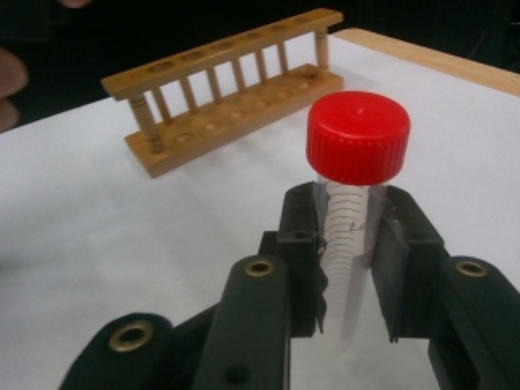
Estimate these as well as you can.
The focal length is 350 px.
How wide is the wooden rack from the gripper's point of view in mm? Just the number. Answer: 89
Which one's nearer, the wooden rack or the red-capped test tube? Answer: red-capped test tube
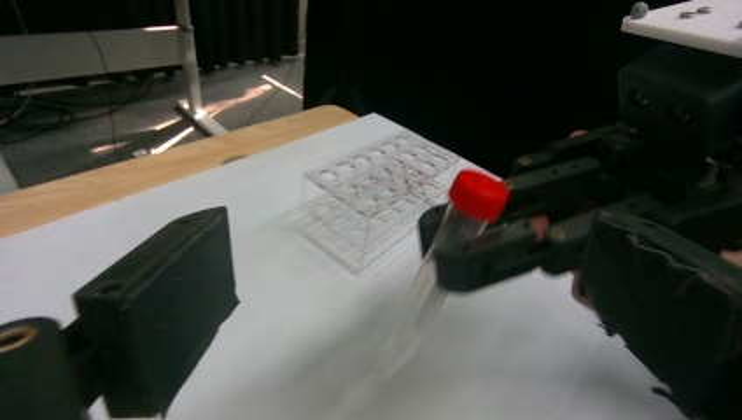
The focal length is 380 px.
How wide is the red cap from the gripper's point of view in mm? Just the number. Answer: 21
